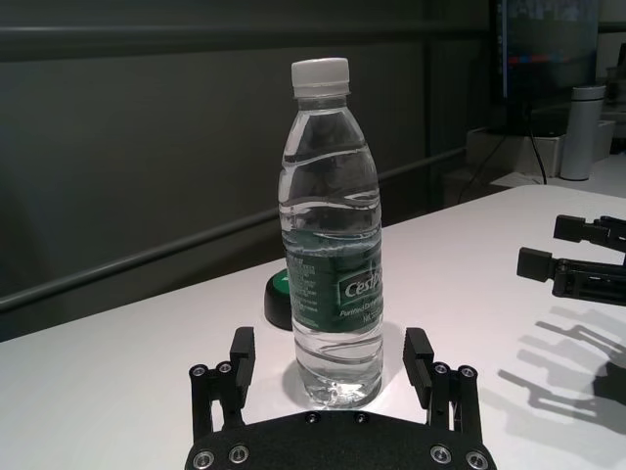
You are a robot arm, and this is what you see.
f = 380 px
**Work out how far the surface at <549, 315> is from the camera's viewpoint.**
About 0.348 m.

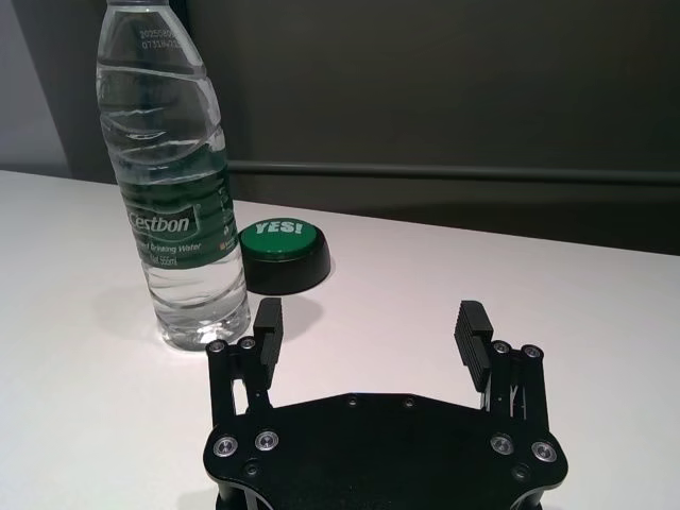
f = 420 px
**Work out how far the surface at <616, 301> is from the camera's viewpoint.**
About 0.335 m.

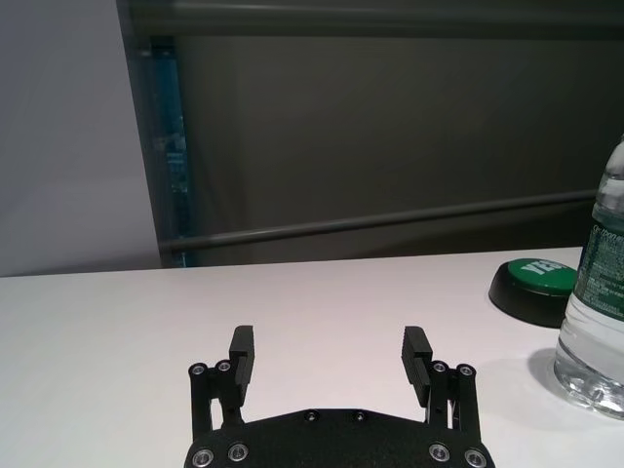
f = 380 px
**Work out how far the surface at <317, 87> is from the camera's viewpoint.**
About 0.817 m.

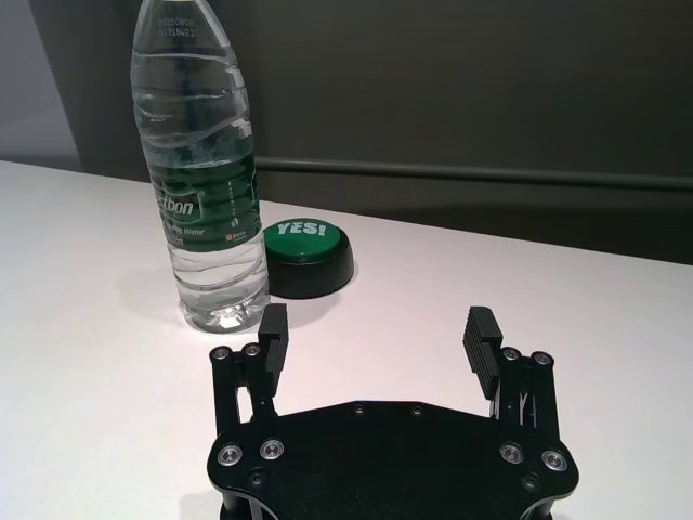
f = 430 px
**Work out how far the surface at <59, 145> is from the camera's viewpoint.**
About 0.590 m.

